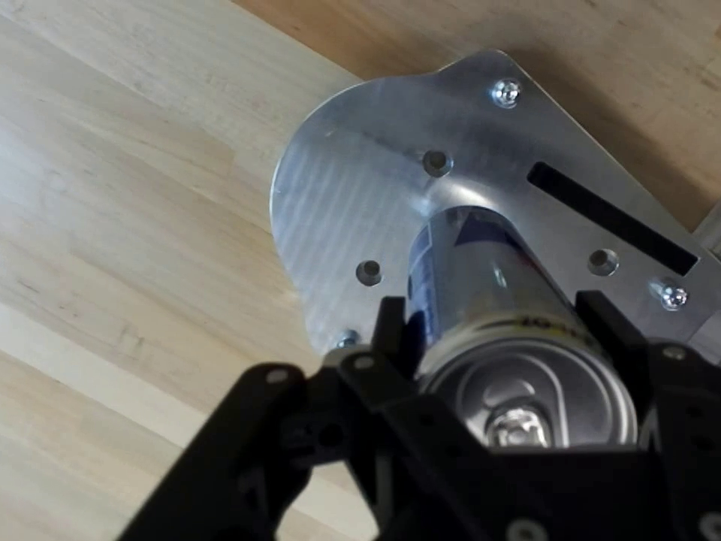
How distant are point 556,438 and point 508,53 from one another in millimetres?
213

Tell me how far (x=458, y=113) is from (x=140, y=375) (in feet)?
0.87

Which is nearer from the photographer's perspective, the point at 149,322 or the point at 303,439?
the point at 303,439

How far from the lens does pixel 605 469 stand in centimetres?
9.1

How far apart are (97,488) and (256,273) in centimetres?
21.8

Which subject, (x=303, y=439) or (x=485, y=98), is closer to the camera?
(x=303, y=439)

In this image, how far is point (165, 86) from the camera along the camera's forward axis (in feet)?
1.03

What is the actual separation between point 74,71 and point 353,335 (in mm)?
216

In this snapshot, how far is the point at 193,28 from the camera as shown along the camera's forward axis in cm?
30.1

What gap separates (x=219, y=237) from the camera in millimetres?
336

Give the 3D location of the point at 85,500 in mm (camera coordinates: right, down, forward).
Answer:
(-203, 171, 421)

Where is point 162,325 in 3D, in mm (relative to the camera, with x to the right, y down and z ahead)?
(-127, 36, 362)

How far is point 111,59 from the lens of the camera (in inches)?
12.33

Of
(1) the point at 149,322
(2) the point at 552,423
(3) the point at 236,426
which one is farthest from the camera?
(1) the point at 149,322

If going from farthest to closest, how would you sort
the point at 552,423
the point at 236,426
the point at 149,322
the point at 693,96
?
the point at 149,322 > the point at 693,96 > the point at 552,423 > the point at 236,426

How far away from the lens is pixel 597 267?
289 millimetres

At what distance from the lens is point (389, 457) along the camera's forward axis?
0.328ft

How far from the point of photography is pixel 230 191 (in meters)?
0.33

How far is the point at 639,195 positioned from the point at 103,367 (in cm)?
34.8

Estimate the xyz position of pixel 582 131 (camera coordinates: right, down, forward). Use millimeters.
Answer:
(110, -69, 268)

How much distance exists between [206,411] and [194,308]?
0.245 ft

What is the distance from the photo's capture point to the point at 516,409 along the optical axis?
125mm

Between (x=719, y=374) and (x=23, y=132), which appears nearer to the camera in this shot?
(x=719, y=374)
